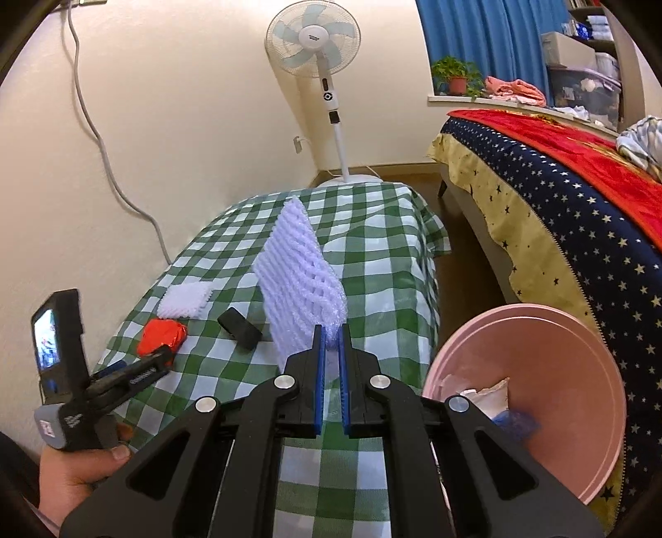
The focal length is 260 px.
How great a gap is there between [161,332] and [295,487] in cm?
24.2

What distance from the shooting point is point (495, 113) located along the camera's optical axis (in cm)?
61.8

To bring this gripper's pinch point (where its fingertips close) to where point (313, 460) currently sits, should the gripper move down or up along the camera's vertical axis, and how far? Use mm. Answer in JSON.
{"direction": "down", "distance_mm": 106}

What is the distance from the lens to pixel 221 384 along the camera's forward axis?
0.224m

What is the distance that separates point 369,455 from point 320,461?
37mm

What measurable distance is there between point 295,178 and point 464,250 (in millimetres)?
841

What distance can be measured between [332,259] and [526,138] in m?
0.478

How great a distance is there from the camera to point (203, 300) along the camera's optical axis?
31.9cm

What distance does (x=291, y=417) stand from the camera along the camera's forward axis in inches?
2.57

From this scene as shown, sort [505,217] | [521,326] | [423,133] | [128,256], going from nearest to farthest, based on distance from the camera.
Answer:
1. [521,326]
2. [128,256]
3. [505,217]
4. [423,133]

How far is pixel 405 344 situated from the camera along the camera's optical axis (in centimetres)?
22.0

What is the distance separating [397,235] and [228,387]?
11.66 inches

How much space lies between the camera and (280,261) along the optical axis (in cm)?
17.3

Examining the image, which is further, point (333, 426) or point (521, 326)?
point (521, 326)

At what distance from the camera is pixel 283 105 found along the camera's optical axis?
1.030 metres

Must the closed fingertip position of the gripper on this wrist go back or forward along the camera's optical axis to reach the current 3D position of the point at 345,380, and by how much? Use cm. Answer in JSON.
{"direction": "back", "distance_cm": 4.8}

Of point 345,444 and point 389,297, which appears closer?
point 345,444

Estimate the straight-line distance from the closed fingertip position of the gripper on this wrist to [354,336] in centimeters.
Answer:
12.4

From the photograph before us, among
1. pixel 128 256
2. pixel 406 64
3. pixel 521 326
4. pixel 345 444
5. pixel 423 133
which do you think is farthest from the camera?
pixel 423 133

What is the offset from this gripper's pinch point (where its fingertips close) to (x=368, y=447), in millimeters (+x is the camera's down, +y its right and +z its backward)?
(93, 26, -25)

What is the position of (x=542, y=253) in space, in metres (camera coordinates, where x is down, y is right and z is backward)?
(-0.029, 0.330, -0.295)

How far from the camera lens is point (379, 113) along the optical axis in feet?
4.082

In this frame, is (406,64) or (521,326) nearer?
(521,326)

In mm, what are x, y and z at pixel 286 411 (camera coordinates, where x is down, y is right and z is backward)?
(42, -13, -68)

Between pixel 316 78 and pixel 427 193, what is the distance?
927 mm

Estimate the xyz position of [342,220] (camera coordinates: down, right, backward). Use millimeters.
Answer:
(-91, 21, -441)

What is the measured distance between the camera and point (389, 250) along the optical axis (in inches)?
13.24
